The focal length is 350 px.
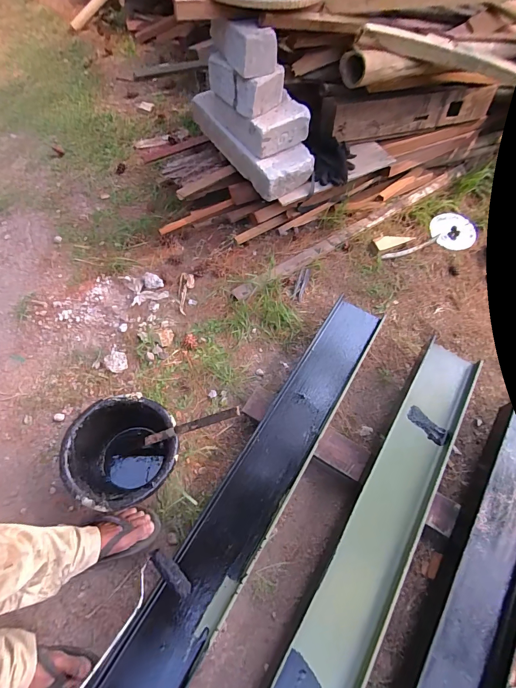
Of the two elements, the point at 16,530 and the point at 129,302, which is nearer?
the point at 16,530

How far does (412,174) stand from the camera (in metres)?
1.55

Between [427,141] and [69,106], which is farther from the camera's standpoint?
[69,106]

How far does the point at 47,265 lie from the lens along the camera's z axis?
1223mm

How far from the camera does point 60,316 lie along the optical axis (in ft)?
3.70

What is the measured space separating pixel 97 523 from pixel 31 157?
158.5 centimetres

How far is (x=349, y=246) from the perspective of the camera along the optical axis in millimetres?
1363

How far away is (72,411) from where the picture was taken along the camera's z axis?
971 mm

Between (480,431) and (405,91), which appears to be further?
(405,91)

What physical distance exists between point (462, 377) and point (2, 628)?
1272 mm

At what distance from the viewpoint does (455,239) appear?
1.45 meters

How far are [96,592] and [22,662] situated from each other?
0.498 ft

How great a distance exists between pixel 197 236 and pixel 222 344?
0.49 meters

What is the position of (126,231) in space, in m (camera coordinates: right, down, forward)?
(-0.498, -0.425, 1.309)

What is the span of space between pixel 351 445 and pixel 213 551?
1.405ft

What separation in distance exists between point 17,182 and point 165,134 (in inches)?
26.69

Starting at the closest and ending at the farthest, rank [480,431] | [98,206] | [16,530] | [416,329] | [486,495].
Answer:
[16,530]
[486,495]
[480,431]
[416,329]
[98,206]

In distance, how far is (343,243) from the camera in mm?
1362

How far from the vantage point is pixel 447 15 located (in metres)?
1.34

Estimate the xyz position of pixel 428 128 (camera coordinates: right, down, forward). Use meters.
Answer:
(0.709, -0.896, 1.441)

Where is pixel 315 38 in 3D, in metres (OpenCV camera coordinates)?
(0.185, -0.989, 1.122)

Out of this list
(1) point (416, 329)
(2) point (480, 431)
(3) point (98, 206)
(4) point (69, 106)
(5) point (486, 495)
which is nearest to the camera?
(5) point (486, 495)

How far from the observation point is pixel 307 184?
1234mm
